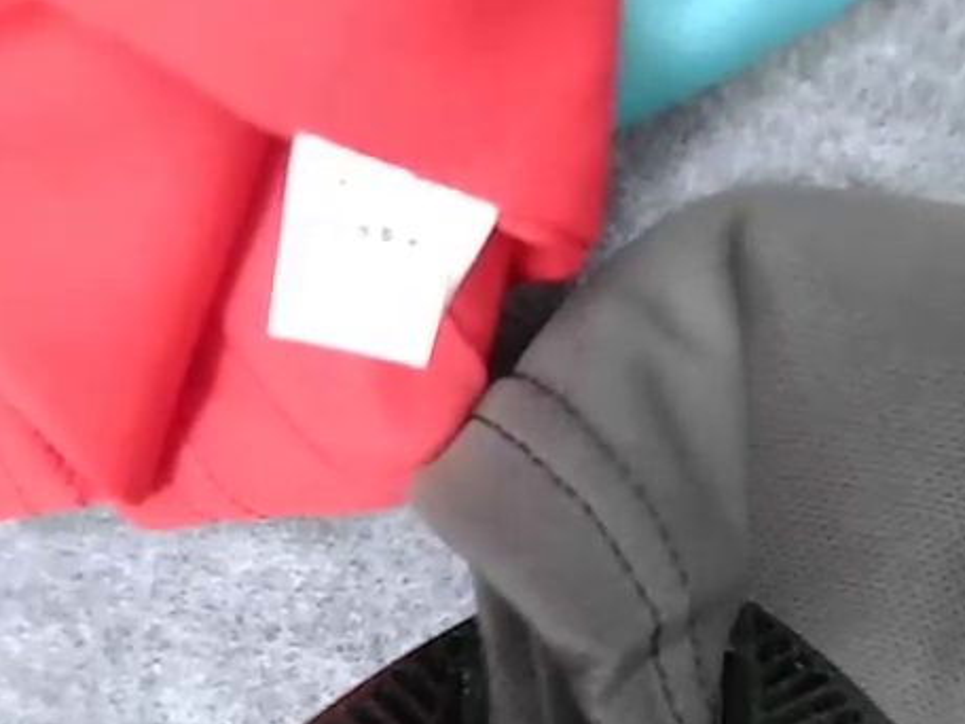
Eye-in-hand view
[request] Please work out how wide the white label @ (373, 250) is.
[reply] 0.6 inches
